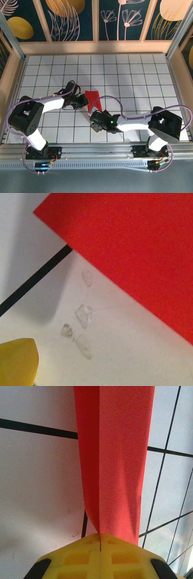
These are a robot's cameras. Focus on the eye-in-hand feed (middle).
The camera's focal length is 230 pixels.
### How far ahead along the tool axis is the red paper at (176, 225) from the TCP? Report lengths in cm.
Approximately 4.6cm.

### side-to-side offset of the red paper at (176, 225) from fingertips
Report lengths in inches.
Right by 0.9in.

